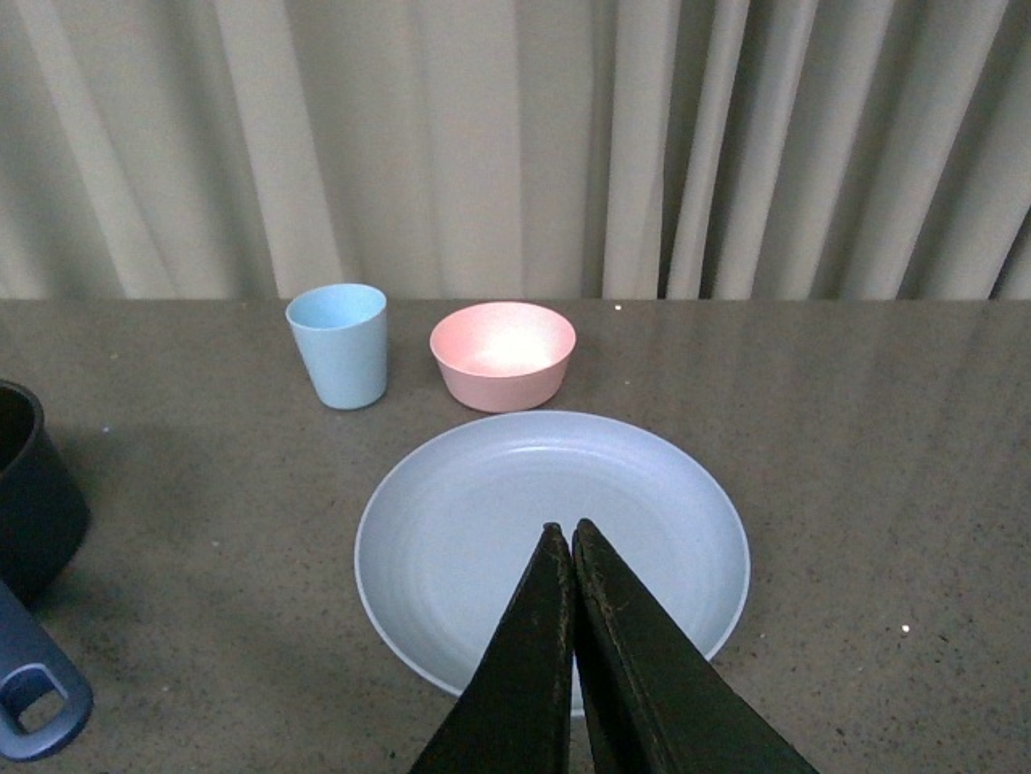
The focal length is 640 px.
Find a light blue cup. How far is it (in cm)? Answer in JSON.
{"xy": [340, 344], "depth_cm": 48.4}
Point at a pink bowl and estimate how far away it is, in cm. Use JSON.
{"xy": [503, 353], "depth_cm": 58.7}
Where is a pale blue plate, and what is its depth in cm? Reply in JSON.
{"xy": [484, 532], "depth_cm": 40.7}
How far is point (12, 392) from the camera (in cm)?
41.0
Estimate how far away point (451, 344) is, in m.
0.565
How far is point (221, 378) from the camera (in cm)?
57.8
